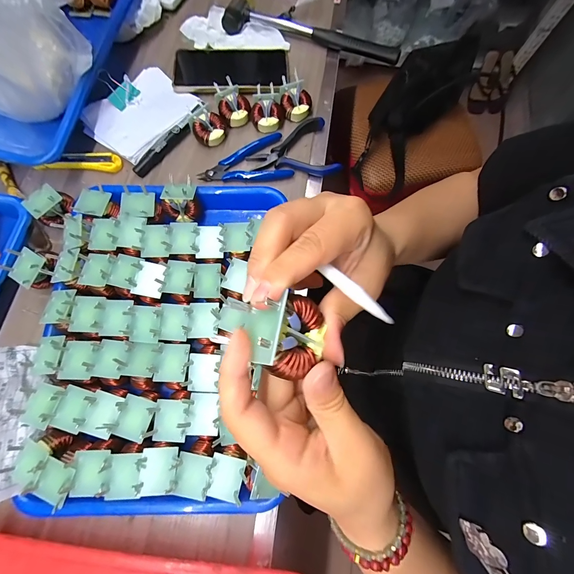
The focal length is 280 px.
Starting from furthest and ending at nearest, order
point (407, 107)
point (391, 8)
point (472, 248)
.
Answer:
1. point (391, 8)
2. point (407, 107)
3. point (472, 248)

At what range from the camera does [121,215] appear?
30.6 cm

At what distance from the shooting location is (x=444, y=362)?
0.186 metres

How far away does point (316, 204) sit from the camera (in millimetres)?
153

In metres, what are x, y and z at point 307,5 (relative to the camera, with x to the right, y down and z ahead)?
(0.032, -0.438, 0.443)

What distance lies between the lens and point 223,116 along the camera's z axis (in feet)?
1.254

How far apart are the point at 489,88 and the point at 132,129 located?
1490mm

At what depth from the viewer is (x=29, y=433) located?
26.0cm

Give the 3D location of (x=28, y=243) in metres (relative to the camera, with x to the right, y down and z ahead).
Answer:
(-0.299, -0.050, 0.329)

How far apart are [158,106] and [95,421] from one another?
394mm

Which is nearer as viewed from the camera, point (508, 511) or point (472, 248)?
point (508, 511)

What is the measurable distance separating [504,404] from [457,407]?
0.024 meters

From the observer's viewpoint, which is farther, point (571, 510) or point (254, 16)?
point (254, 16)

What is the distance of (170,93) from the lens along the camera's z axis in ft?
1.306

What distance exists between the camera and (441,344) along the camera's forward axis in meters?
0.191

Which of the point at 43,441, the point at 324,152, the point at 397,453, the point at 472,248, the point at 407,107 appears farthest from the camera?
the point at 407,107

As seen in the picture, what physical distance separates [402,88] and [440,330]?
58.9 centimetres

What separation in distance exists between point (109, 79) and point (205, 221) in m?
0.241

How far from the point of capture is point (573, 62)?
3.658ft

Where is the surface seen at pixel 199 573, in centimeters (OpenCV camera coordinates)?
(-7.3, 23.9, 23.7)

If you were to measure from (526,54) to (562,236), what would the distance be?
158.3cm

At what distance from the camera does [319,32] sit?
1.397 ft

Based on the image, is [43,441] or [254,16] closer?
[43,441]
